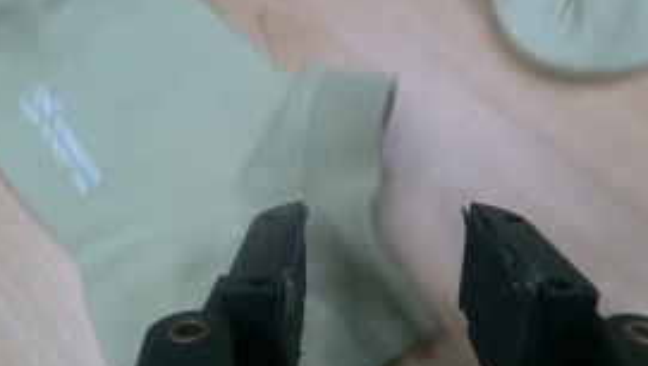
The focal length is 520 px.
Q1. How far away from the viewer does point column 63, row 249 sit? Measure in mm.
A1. 136 millimeters.

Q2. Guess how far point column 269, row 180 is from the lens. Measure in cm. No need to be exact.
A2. 12 centimeters.

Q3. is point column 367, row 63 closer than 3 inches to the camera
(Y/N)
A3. N.

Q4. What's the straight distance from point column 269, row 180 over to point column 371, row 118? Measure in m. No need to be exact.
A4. 0.03 meters.

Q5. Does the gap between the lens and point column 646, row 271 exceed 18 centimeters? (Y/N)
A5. N.

